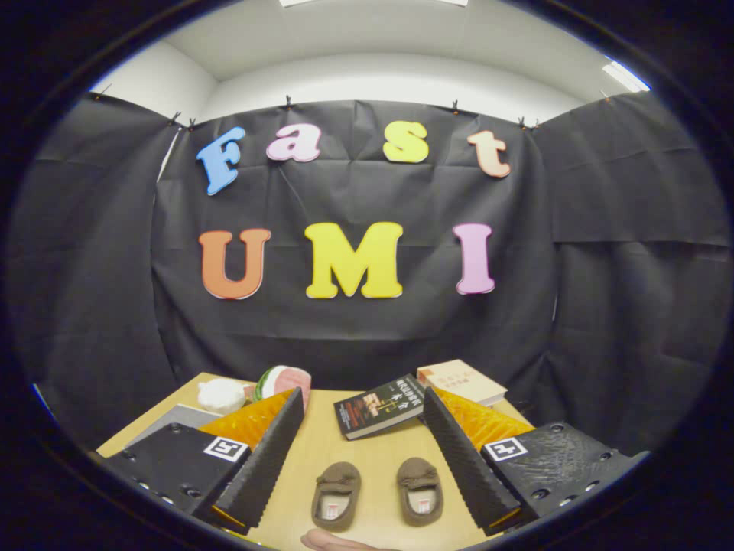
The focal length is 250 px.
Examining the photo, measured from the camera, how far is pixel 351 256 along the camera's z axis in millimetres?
907

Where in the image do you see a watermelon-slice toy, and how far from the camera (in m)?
(284, 381), 0.624 m

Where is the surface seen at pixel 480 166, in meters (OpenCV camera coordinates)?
(0.490, -0.549, 0.892)

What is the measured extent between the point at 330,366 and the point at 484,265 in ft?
2.477

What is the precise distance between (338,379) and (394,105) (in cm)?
142.1

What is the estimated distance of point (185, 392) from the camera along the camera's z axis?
611 mm

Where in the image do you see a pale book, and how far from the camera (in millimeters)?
[462,381], 603 millimeters

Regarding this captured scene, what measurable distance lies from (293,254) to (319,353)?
44.3 cm

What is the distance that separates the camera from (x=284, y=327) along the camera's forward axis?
893 mm

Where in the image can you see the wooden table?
[366,451]

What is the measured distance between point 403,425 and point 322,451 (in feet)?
0.811

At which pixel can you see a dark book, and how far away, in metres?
[378,406], 0.576 metres

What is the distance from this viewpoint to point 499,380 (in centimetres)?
89.7

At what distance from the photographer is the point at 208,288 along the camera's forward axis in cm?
88.3

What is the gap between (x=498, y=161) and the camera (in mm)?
884

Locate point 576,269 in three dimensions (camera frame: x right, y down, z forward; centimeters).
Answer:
(86.9, -3.3, 74.2)

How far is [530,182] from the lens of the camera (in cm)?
86.8

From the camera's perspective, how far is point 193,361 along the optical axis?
873mm
